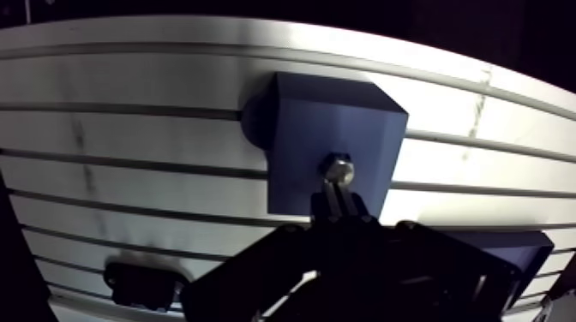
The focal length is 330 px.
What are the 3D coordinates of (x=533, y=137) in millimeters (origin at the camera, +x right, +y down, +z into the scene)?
(260, -27, 256)

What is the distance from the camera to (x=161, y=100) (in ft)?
0.779

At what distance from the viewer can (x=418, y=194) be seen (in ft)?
0.933

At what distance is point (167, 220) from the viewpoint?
29.3 centimetres

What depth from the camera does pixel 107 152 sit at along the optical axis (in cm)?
25.7

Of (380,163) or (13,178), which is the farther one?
(13,178)

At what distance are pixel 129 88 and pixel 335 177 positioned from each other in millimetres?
168

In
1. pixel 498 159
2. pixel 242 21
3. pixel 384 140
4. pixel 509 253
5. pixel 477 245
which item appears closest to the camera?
pixel 384 140

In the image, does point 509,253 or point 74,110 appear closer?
point 74,110

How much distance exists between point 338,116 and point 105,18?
7.26 inches

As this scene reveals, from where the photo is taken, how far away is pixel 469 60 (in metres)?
0.224

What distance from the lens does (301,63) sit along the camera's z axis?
0.228 metres

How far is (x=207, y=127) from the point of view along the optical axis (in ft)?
0.818

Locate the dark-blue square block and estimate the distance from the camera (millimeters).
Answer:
(309, 128), 177 millimeters

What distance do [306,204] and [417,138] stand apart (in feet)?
0.413

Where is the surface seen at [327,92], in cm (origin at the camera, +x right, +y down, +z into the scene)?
(3.1, -4.3, 19.0)

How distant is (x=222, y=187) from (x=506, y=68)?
0.888 feet

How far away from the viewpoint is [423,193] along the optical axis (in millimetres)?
284
